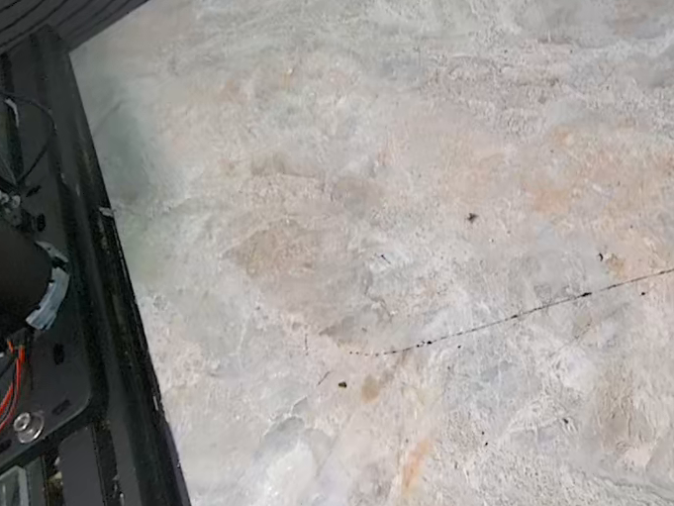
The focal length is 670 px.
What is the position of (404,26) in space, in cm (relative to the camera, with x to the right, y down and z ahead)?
(4.8, -13.8, 45.0)

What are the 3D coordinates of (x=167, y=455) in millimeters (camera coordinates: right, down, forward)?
(-80, 95, 346)

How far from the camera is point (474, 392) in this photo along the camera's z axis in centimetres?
28.2

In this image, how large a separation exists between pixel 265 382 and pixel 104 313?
0.126 m

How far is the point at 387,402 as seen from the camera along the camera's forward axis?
30.0 cm

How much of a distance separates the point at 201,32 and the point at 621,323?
0.404 meters

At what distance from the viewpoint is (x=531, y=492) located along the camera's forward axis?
0.247m

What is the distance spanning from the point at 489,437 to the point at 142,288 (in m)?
0.235

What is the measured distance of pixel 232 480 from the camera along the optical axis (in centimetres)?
31.5

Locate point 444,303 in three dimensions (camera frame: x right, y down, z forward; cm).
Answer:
(5.4, 2.3, 31.6)

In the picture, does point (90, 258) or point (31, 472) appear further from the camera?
point (90, 258)

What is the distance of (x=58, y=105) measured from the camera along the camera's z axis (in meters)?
0.580

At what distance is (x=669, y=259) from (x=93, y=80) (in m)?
0.467

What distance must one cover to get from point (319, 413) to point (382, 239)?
0.307ft

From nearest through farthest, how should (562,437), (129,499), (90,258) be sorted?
(562,437) → (129,499) → (90,258)

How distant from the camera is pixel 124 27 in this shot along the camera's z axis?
0.610 meters

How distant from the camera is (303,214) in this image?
393 millimetres

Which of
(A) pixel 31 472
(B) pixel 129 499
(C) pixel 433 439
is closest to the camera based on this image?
(C) pixel 433 439

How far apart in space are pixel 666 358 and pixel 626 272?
1.72 inches

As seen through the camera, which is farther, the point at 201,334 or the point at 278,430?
the point at 201,334

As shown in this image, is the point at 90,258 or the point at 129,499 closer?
the point at 129,499

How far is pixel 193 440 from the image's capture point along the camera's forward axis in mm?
339

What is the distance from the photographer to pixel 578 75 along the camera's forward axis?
0.359m
